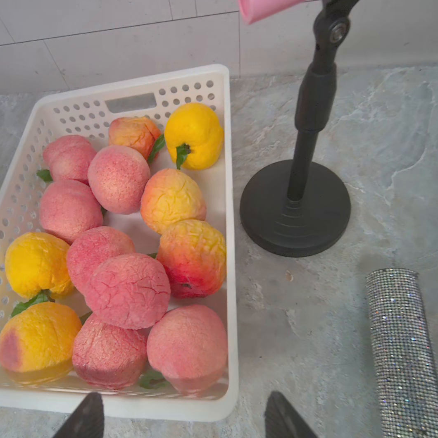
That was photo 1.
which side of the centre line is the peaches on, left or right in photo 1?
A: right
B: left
B: left
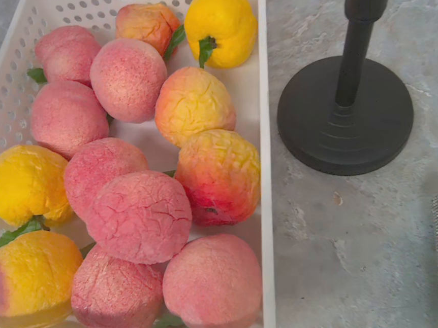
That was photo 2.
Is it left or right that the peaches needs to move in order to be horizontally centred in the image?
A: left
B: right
B: right
